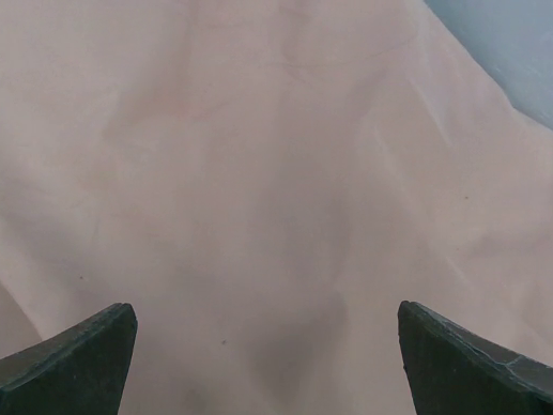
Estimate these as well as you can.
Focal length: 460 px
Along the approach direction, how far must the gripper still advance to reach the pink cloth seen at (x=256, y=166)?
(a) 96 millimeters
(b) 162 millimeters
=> a
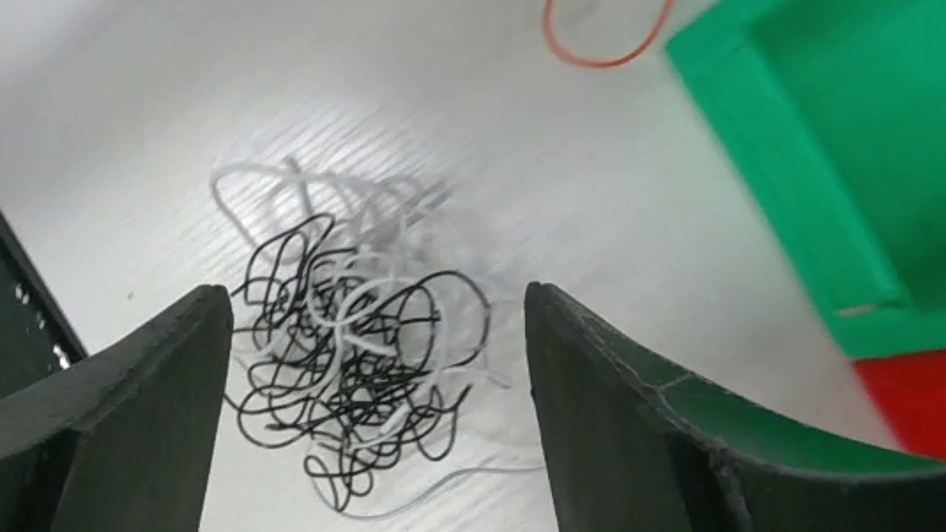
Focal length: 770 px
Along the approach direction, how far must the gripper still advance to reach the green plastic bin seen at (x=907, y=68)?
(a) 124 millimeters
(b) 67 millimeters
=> a
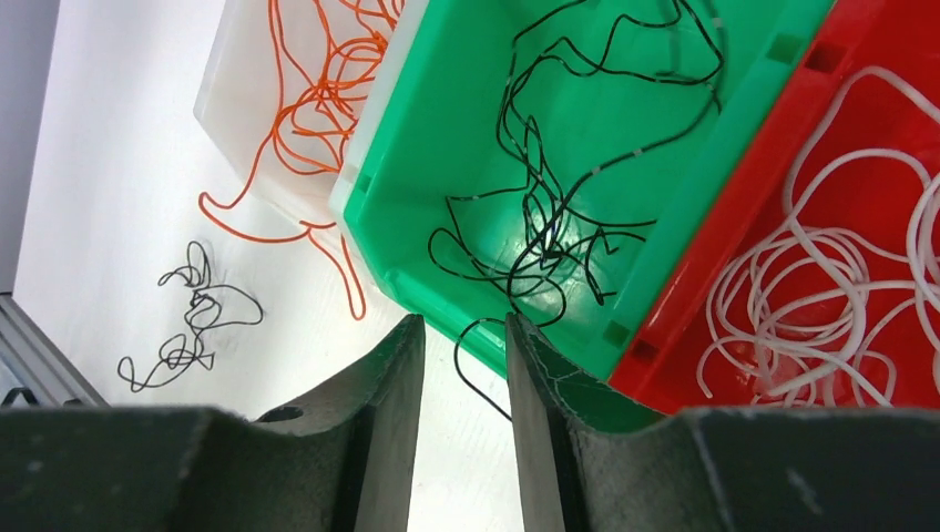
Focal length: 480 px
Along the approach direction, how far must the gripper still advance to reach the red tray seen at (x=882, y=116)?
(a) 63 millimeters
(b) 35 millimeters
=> a
